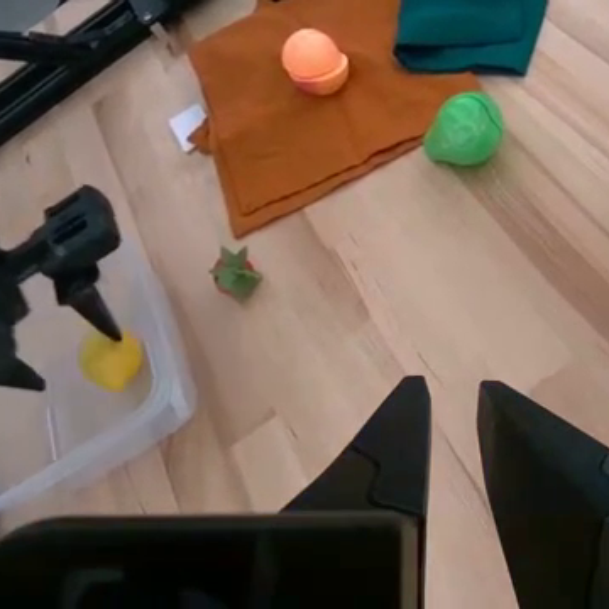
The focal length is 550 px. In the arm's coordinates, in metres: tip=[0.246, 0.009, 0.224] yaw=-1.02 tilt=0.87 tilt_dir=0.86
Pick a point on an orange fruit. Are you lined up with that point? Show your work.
Orange fruit: pixel (312, 58)
Going straight down, the gripper lands at: (553, 517)
Error right in the image: about -0.145 m
Error up in the image: about 0.362 m
Image right, in the arm's axes = (cos(yaw), sin(yaw)) = (cos(-1.02), sin(-1.02)) = (0.523, -0.852)
Image up, in the arm's axes = (-sin(yaw), cos(yaw)) = (0.852, 0.523)
Move = error right * image right + error up * image up = -0.145 * (0.523, -0.852) + 0.362 * (0.852, 0.523) = (0.233, 0.313) m
Target = tip + move = (0.246, 0.009) + (0.233, 0.313) = (0.479, 0.322) m
Length of the move = sqrt(0.233^2 + 0.313^2) = 0.390 m
Lined up (within 0.02 m)? 0.390 >= 0.02, so no
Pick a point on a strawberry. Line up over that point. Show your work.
Strawberry: pixel (235, 269)
Going straight down, the gripper lands at: (553, 517)
Error right in the image: about -0.204 m
Error up in the image: about 0.178 m
Image right, in the arm's axes = (cos(yaw), sin(yaw)) = (cos(-1.02), sin(-1.02)) = (0.523, -0.852)
Image up, in the arm's axes = (-sin(yaw), cos(yaw)) = (0.852, 0.523)
Move = error right * image right + error up * image up = -0.204 * (0.523, -0.852) + 0.178 * (0.852, 0.523) = (0.045, 0.267) m
Target = tip + move = (0.246, 0.009) + (0.045, 0.267) = (0.291, 0.276) m
Length of the move = sqrt(0.045^2 + 0.267^2) = 0.271 m
Lined up before moving (within 0.02 m)? 0.271 >= 0.02, so no
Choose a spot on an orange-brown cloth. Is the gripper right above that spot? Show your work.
Orange-brown cloth: pixel (308, 127)
Going straight down, the gripper lands at: (553, 517)
Error right in the image: about -0.163 m
Error up in the image: about 0.323 m
Image right, in the arm's axes = (cos(yaw), sin(yaw)) = (cos(-1.02), sin(-1.02)) = (0.523, -0.852)
Image up, in the arm's axes = (-sin(yaw), cos(yaw)) = (0.852, 0.523)
Move = error right * image right + error up * image up = -0.163 * (0.523, -0.852) + 0.323 * (0.852, 0.523) = (0.190, 0.308) m
Target = tip + move = (0.246, 0.009) + (0.190, 0.308) = (0.436, 0.317) m
Length of the move = sqrt(0.190^2 + 0.308^2) = 0.362 m
Lined up (within 0.02 m)? 0.362 >= 0.02, so no
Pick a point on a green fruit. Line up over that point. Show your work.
Green fruit: pixel (464, 129)
Going straight down, the gripper lands at: (553, 517)
Error right in the image: about -0.023 m
Error up in the image: about 0.250 m
Image right, in the arm's axes = (cos(yaw), sin(yaw)) = (cos(-1.02), sin(-1.02)) = (0.523, -0.852)
Image up, in the arm's axes = (-sin(yaw), cos(yaw)) = (0.852, 0.523)
Move = error right * image right + error up * image up = -0.023 * (0.523, -0.852) + 0.250 * (0.852, 0.523) = (0.201, 0.150) m
Target = tip + move = (0.246, 0.009) + (0.201, 0.150) = (0.447, 0.159) m
Length of the move = sqrt(0.201^2 + 0.150^2) = 0.251 m
Lined up before moving (within 0.02 m)? 0.251 >= 0.02, so no
